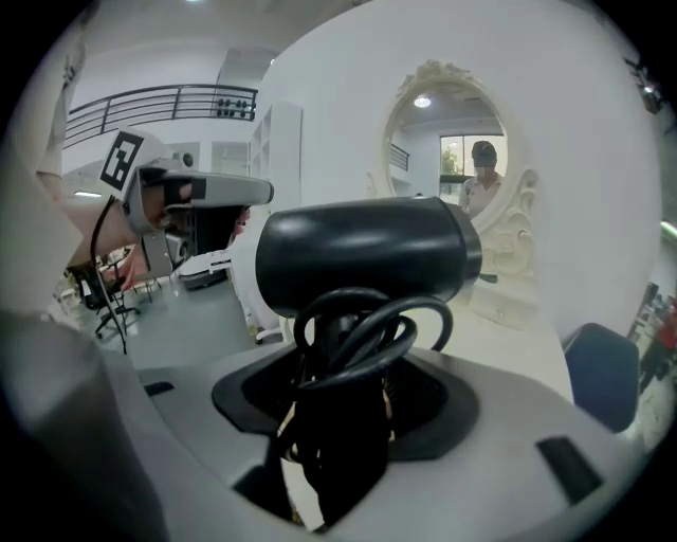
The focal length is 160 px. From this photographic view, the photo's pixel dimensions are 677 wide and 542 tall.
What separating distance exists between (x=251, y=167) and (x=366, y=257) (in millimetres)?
2110

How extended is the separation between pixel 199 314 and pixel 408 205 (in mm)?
2315

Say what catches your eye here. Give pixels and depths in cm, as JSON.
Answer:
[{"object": "black hair dryer", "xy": [365, 259], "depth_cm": 8.8}]

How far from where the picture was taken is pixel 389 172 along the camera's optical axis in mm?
597

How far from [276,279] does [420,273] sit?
8.6 cm

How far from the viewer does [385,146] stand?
1.820ft

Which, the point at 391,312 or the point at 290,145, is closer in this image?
the point at 391,312

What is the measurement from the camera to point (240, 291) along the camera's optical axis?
3.926 feet

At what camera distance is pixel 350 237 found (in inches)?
3.43

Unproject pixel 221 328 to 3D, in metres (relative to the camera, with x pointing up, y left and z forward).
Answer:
(-0.616, 1.228, 1.358)

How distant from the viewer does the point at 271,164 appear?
1035mm

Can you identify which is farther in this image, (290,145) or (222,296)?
(222,296)

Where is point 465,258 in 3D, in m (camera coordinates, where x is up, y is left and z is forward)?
(0.006, -0.079, 0.086)

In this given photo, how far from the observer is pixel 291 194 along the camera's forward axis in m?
1.211

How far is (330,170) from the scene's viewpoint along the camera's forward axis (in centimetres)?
90.1

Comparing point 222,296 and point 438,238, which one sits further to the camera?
point 222,296

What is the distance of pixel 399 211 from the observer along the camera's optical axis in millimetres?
92
